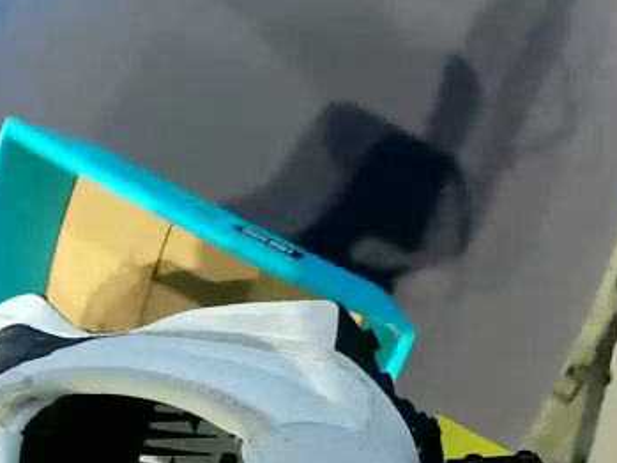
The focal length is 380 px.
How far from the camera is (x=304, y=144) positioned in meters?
0.354

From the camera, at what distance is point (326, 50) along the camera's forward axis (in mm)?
353

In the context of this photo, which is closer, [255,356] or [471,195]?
[255,356]

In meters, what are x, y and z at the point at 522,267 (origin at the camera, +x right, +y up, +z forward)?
(0.218, -0.035, 0.338)

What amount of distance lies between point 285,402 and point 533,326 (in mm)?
358

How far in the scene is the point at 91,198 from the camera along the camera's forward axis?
36.5cm

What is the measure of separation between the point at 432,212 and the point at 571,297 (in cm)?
19.2

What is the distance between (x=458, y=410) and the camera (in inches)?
13.47

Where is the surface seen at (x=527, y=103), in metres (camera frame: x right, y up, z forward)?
(0.225, 0.148, 0.338)

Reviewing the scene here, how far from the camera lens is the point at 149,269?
14.13 inches

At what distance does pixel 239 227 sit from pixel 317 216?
0.092 metres

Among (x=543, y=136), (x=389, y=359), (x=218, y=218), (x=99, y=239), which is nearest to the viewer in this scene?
(x=389, y=359)

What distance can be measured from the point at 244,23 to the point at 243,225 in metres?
0.224

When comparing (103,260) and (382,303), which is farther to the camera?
(103,260)

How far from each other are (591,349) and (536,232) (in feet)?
3.789

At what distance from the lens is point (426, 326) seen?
0.345 meters

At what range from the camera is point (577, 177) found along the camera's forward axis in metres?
0.333

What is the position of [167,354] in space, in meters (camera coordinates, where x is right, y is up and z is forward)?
(-0.040, -0.031, 0.093)

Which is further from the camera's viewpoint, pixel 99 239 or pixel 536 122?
pixel 99 239

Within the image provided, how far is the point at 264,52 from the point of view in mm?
358

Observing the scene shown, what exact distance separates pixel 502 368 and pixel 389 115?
0.951 ft

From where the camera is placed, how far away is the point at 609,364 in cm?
103.5

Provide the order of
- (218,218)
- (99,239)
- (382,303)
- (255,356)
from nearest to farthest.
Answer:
1. (255,356)
2. (382,303)
3. (218,218)
4. (99,239)
